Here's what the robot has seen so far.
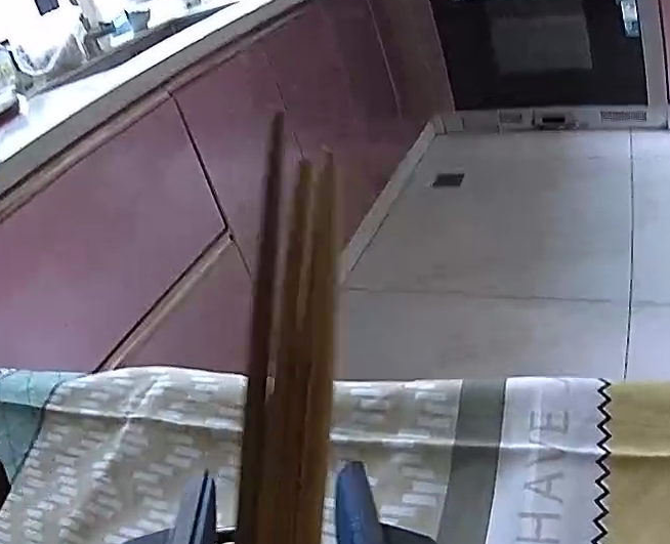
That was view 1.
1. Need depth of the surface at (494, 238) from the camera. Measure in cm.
176 cm
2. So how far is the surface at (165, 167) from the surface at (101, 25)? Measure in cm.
71 cm
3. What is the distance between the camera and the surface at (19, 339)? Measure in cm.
80 cm
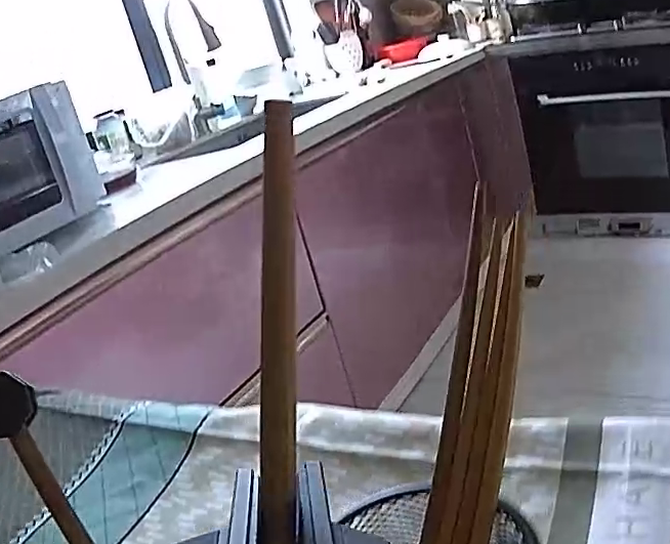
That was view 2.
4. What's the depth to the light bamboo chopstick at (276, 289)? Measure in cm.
11 cm
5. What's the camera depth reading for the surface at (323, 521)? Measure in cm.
10 cm
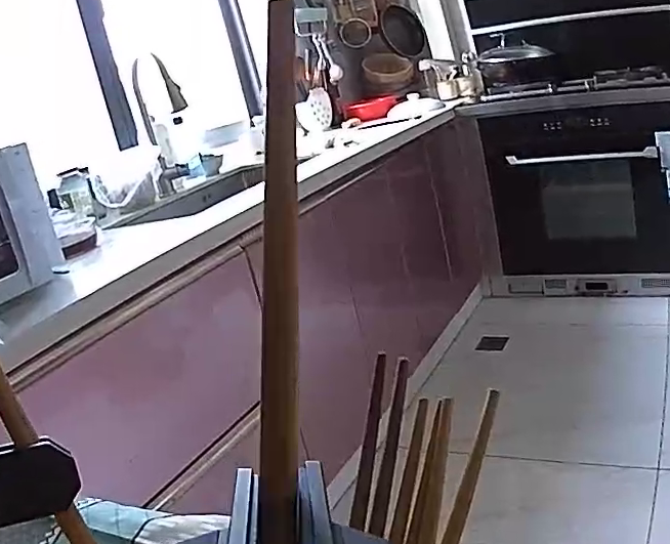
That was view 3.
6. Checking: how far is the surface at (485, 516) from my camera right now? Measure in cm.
137 cm
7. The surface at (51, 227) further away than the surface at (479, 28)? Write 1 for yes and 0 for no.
0
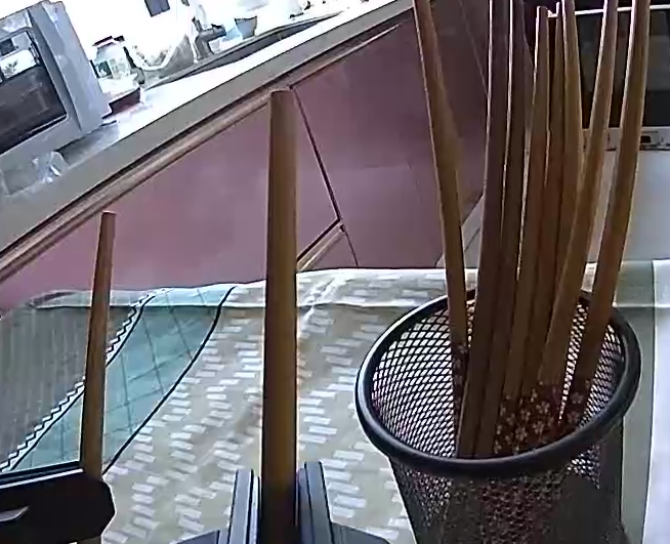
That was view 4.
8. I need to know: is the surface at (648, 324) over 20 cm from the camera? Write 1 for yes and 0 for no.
1
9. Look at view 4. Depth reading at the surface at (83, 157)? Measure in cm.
82 cm
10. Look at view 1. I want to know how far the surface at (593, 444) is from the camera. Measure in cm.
26 cm
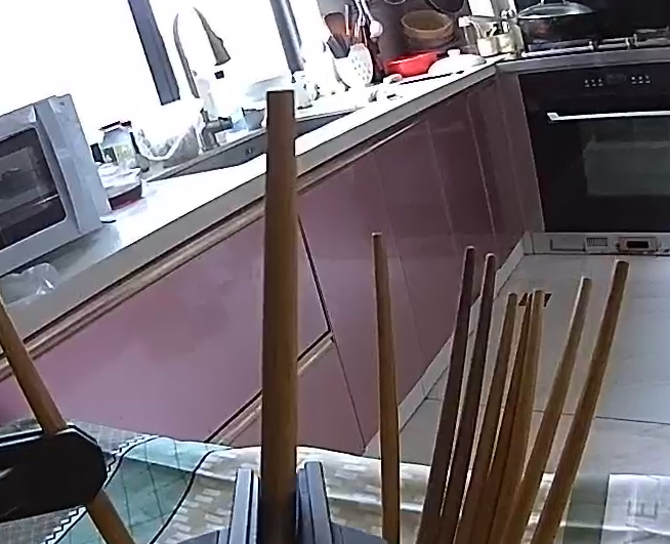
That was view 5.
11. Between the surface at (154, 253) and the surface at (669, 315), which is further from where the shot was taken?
the surface at (669, 315)
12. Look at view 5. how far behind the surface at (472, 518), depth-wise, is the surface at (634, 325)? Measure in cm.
161 cm
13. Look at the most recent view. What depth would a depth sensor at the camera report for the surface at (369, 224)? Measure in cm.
148 cm
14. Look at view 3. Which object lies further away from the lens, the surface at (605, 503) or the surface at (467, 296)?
the surface at (467, 296)
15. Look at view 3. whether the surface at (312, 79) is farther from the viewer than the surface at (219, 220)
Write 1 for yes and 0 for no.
1
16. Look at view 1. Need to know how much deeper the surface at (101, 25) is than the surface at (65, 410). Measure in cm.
113 cm
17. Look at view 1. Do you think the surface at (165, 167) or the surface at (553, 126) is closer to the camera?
the surface at (165, 167)
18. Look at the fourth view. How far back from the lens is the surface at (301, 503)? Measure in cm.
10 cm
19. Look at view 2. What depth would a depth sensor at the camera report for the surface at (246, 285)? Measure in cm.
113 cm
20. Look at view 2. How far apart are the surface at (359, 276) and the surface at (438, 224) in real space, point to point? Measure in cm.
50 cm
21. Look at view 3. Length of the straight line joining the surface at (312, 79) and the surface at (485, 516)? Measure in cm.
169 cm
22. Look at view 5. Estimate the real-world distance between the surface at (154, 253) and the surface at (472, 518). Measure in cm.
80 cm
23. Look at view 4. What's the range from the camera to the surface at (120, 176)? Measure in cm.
85 cm
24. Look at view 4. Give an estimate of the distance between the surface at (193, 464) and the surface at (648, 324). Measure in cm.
26 cm
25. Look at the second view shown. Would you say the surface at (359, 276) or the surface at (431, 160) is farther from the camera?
the surface at (431, 160)
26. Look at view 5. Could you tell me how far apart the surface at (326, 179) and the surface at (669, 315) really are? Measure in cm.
124 cm
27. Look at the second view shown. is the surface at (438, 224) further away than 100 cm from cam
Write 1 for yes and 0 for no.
1
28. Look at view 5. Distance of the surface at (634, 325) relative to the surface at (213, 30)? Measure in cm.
149 cm
